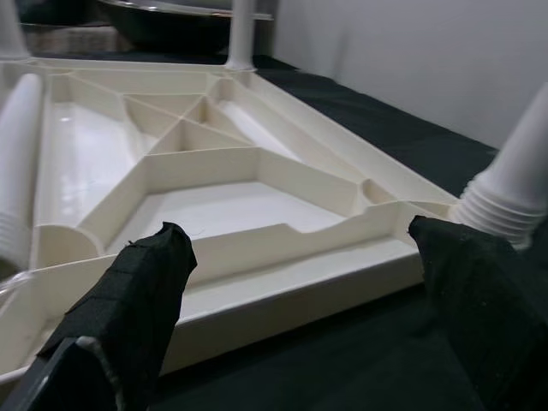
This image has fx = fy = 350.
<question>Of the surface at column 191, row 217 and the surface at column 318, row 364, which is a longer way from the camera?</question>
<answer>the surface at column 191, row 217</answer>
<question>Does the surface at column 20, row 47 lie farther from the camera than the surface at column 98, row 302? Write 1 for yes and 0 for no.</question>
<answer>1</answer>
<question>Let me know whether the surface at column 476, row 384 is farther from the camera than 6 inches. Write 1 for yes and 0 for no.</question>
<answer>0</answer>
<question>Quick check: how far is the surface at column 191, row 217 from the surface at column 20, row 47? No need to be exact. Say it as you would aloud.</question>
<answer>fourteen inches</answer>
<question>please estimate depth for the surface at column 503, row 166
No need to be exact. Say it as you would aloud.</question>
<answer>nine inches</answer>
